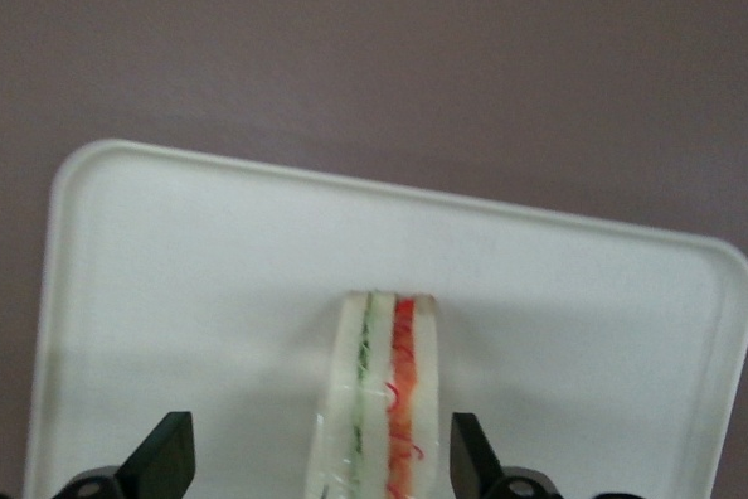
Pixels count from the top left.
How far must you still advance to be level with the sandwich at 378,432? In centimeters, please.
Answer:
Around 4.2 centimeters forward.
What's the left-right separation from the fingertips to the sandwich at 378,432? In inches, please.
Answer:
I'd say 0.8 inches right.
